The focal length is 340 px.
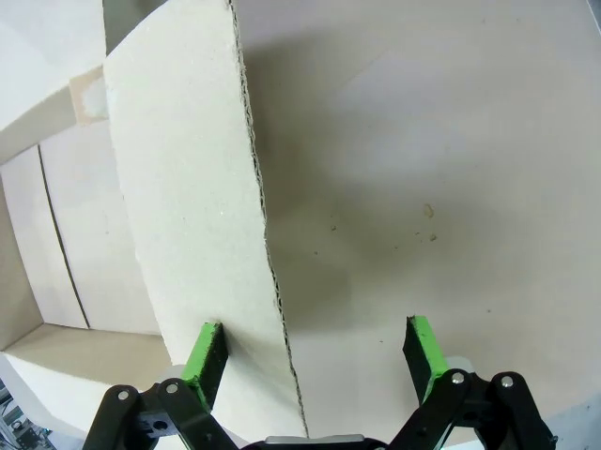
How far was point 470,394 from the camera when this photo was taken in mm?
97

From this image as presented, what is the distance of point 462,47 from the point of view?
0.702ft

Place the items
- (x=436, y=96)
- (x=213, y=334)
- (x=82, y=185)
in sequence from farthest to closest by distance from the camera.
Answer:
(x=82, y=185), (x=436, y=96), (x=213, y=334)

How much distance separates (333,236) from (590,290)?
25.7 cm

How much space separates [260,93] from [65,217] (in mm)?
275

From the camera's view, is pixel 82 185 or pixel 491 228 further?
pixel 82 185

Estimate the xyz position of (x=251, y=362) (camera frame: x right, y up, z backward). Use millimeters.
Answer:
(-24, -62, -153)

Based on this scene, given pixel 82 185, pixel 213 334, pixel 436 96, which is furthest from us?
pixel 82 185

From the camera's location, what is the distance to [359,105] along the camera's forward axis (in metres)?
0.244

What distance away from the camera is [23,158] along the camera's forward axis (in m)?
0.327

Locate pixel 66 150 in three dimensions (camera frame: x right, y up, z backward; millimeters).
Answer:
(-264, 91, -311)

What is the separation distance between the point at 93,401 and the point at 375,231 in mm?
317

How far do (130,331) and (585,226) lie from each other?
48.7 cm

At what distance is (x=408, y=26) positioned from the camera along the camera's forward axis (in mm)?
219

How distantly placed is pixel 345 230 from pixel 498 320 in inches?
6.45

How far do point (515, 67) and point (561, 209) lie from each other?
0.123 metres

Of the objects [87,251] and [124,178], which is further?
[87,251]

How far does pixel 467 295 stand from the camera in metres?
0.266

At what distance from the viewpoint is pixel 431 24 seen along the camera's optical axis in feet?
0.703

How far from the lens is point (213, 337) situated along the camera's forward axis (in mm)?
140

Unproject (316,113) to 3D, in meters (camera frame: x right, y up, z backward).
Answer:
(0.012, 0.091, -0.252)

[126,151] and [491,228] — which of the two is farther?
[491,228]

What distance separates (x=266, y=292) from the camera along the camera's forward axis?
13.4 centimetres
